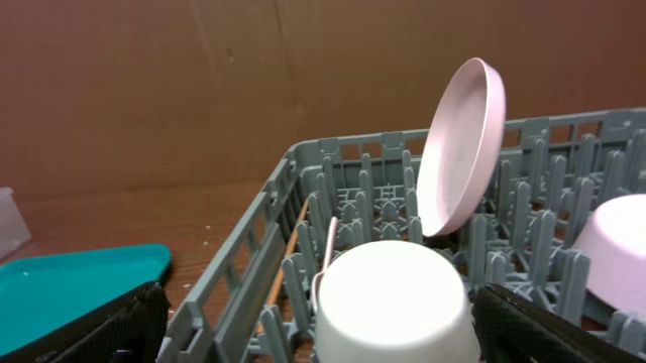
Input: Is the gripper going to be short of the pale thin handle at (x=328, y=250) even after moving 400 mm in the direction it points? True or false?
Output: false
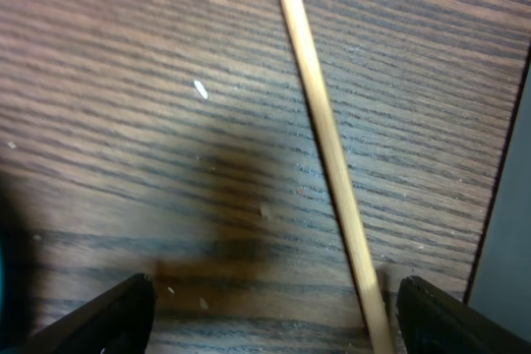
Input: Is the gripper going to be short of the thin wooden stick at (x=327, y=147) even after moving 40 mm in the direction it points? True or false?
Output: false
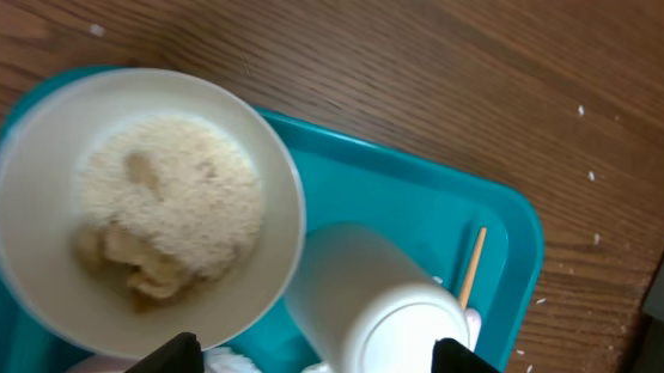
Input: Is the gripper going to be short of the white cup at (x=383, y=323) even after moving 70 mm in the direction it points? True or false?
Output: false
